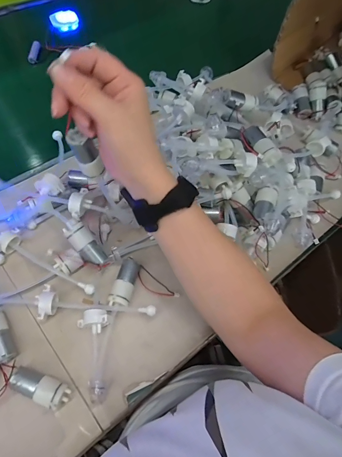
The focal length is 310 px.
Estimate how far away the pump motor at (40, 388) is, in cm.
32.7
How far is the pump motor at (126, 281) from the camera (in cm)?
38.7
